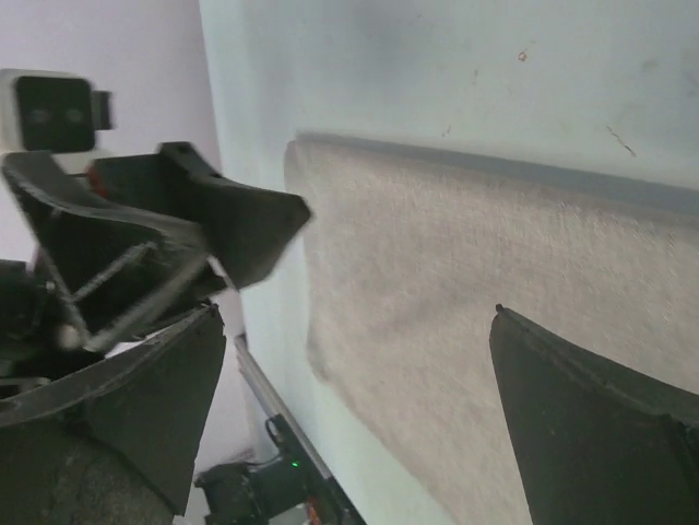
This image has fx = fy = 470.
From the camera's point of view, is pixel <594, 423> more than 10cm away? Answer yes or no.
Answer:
no
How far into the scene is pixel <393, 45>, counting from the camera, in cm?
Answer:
27.1cm from the camera.
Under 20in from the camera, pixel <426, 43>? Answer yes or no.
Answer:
yes
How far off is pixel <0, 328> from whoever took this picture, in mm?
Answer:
267mm from the camera.
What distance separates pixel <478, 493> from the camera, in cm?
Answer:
I'd estimate 29.6cm.
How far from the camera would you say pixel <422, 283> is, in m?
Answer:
The camera is 0.298m from pixel <422, 283>.
